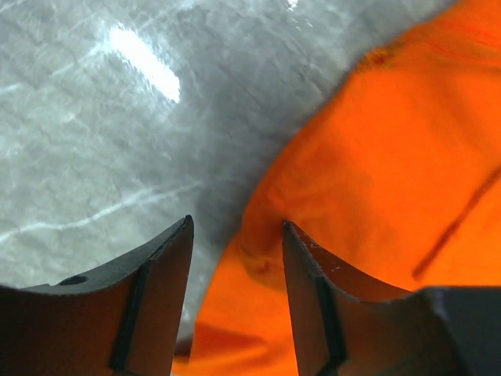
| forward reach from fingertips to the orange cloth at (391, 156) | 23 mm |
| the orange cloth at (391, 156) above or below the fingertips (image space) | above |
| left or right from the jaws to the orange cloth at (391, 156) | right |
